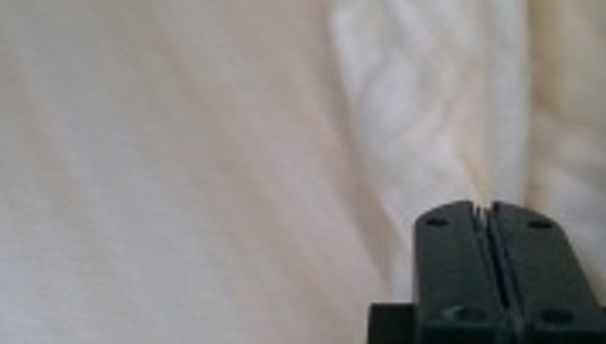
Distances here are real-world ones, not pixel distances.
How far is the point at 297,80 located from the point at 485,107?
51 mm

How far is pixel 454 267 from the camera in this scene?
0.08 metres

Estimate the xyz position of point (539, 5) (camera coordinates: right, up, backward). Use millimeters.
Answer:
(35, 25, -106)

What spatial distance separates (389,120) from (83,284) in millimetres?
62

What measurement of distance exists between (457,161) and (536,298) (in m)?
0.03

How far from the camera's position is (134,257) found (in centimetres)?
13.3

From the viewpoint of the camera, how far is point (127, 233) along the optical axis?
13.6cm

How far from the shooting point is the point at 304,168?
0.14 metres

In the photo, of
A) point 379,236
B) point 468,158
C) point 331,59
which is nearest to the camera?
point 468,158

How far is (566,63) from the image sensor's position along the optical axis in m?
0.10

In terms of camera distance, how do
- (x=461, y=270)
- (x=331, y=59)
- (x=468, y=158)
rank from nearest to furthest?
(x=461, y=270) < (x=468, y=158) < (x=331, y=59)

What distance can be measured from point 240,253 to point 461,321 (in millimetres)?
64

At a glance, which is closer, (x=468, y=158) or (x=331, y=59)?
(x=468, y=158)

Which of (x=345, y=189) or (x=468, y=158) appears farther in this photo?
(x=345, y=189)

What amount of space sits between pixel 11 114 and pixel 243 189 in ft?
0.17

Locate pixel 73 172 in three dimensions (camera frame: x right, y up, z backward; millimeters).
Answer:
(-42, 0, -144)

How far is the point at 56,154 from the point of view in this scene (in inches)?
5.78

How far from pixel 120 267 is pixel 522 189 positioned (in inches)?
2.81

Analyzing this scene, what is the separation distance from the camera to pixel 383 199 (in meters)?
0.12

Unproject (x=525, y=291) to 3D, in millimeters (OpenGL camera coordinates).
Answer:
(23, -12, -73)

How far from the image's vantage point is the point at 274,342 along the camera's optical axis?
121 mm

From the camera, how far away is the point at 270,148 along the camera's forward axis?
13.9 centimetres

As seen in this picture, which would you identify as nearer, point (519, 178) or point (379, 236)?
point (519, 178)
